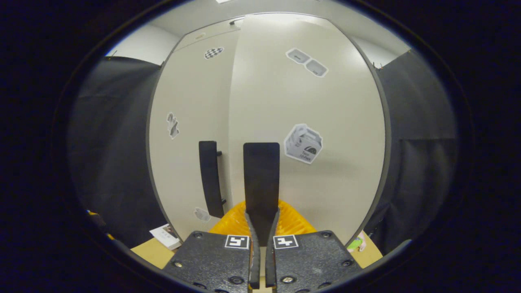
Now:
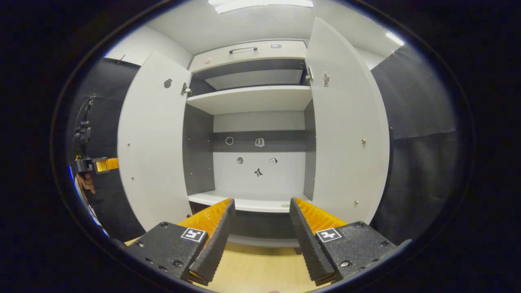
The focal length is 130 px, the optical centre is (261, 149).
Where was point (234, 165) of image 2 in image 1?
hidden
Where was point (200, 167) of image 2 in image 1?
hidden
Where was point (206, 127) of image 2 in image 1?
hidden
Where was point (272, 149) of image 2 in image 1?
hidden
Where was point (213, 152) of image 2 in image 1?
hidden
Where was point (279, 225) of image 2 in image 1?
hidden
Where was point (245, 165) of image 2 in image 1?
hidden
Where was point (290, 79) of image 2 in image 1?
hidden
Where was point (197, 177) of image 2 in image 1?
hidden
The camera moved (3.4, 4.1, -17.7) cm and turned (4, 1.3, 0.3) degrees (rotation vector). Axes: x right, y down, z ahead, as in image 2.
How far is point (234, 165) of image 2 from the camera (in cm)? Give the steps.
In image 1: hidden, so can't triangulate
Estimated depth ≈ 70.2 cm
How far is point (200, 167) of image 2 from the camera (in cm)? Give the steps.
In image 1: hidden, so can't triangulate
Estimated depth ≈ 58.4 cm
